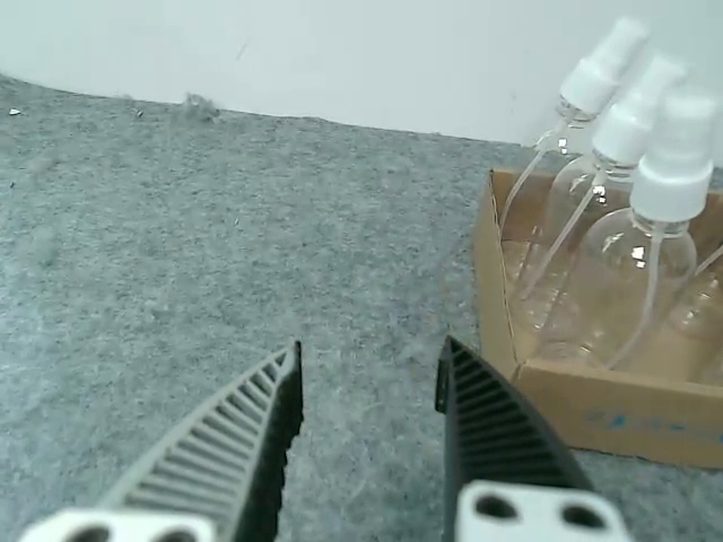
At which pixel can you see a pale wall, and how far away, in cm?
[339,55], 44.8 cm

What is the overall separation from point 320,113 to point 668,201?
1.194 ft

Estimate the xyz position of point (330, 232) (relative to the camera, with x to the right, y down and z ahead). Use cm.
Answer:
(-2.1, -3.0, 36.6)

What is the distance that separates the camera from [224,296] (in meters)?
0.314

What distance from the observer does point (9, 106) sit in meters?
0.492

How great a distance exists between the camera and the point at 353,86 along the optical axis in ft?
1.526

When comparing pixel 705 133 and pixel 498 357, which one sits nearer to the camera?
pixel 705 133

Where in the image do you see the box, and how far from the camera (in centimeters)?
(611, 407), 21.6 centimeters

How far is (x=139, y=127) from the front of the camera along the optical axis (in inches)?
18.56

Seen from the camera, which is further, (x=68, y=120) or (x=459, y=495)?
(x=68, y=120)

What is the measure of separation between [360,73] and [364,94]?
0.019m

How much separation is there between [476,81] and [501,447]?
40.8cm

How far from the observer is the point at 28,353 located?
0.911 ft

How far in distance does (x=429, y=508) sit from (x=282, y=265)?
0.177 meters

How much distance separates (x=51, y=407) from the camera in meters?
0.254

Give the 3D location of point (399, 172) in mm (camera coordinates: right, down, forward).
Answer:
(33, -86, 432)

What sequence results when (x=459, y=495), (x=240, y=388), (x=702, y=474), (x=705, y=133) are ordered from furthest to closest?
(x=702, y=474)
(x=705, y=133)
(x=240, y=388)
(x=459, y=495)

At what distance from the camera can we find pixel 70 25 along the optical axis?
0.472 m

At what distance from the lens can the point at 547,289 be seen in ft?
1.023
